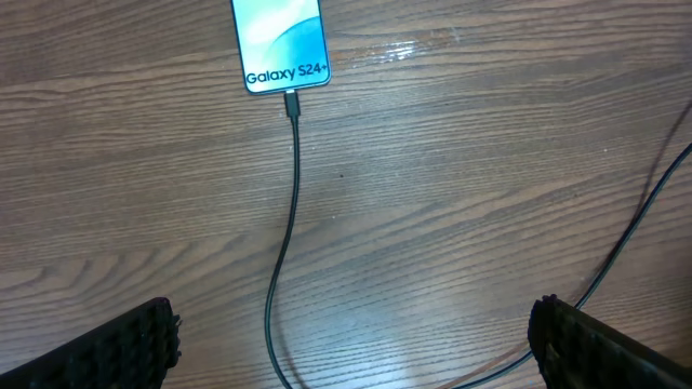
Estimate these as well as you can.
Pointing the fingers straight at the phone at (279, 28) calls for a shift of 0.057 m to the left and 0.068 m up.
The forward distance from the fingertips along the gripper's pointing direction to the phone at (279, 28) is 0.259 m.
